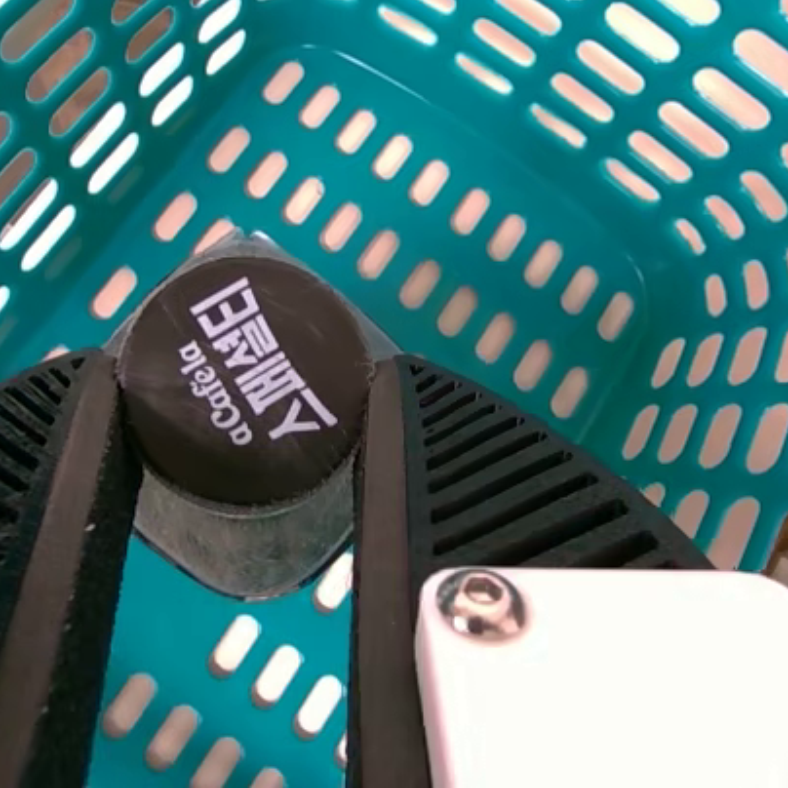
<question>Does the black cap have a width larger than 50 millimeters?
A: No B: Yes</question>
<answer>A</answer>
